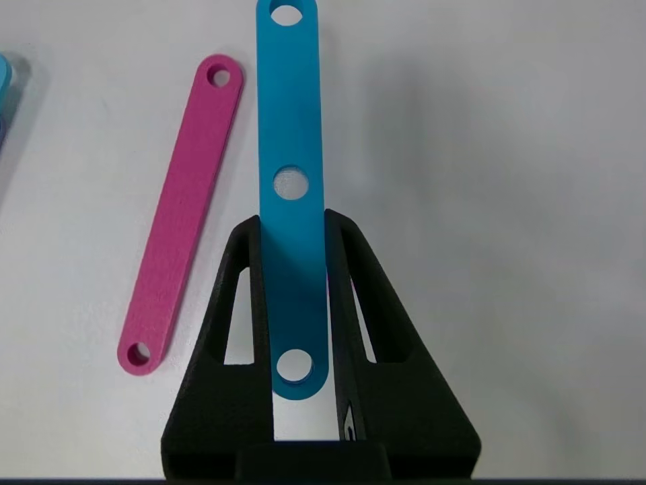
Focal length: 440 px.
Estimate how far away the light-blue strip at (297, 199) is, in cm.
12.4
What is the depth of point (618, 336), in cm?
16.2
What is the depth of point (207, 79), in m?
0.170
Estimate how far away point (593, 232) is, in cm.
16.4
